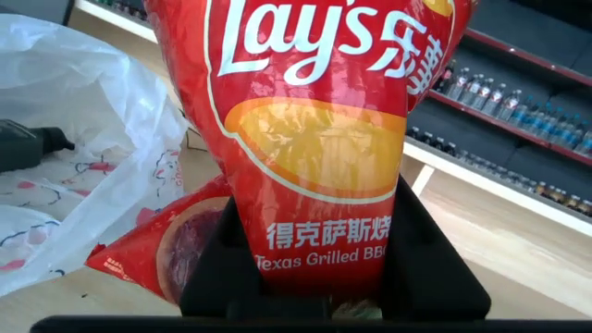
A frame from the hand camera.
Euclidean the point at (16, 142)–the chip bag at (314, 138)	39.6 centimeters
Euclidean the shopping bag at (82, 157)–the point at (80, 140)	3.2 centimeters
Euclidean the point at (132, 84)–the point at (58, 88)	8.3 centimeters
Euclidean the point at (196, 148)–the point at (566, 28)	267.8 centimeters
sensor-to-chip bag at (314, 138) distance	6.7 centimeters
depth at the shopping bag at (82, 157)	41.2 centimeters
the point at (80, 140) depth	42.6 centimeters
